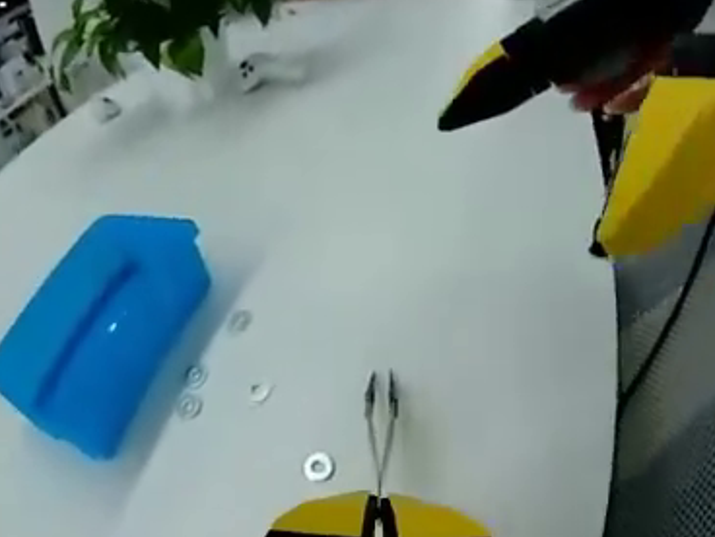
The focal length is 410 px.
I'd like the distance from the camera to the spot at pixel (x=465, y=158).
37.1 centimeters

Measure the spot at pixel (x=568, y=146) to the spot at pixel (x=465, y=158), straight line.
11.9 centimeters

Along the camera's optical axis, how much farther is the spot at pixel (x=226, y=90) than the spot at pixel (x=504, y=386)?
40.7 centimeters

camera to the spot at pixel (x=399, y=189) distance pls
34.6 centimeters

